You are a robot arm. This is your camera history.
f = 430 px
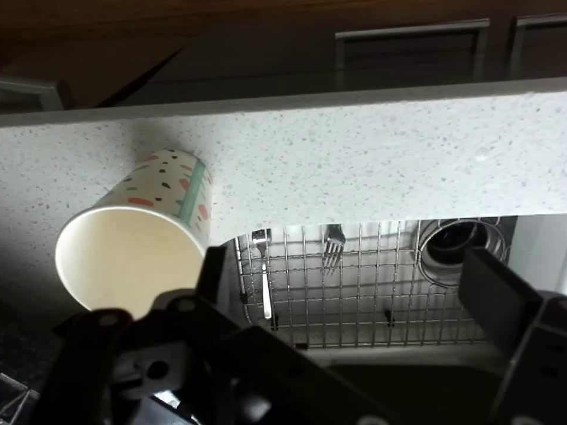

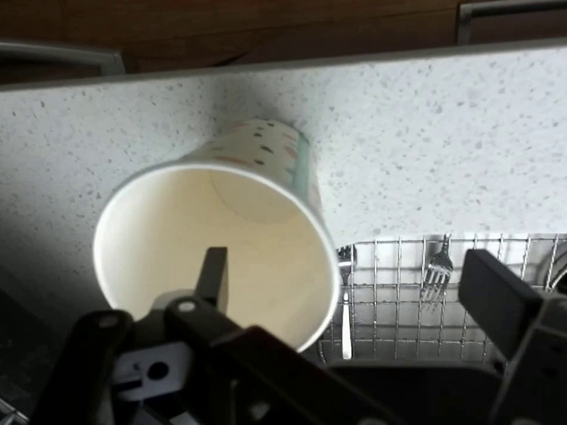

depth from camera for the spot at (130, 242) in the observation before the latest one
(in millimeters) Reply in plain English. Around 265 millimetres.
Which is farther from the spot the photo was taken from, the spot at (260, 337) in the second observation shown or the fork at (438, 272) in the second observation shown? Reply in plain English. The fork at (438, 272) in the second observation shown is deeper.
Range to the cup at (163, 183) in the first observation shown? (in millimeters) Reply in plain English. 260 millimetres from the camera.
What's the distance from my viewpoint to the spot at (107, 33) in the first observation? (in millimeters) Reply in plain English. I'd say 1098 millimetres.
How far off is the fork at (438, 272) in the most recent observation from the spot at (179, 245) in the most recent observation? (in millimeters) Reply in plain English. approx 397 millimetres
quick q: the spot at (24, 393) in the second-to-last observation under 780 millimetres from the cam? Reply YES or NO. YES
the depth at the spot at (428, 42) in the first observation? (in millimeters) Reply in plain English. 506 millimetres, roughly.
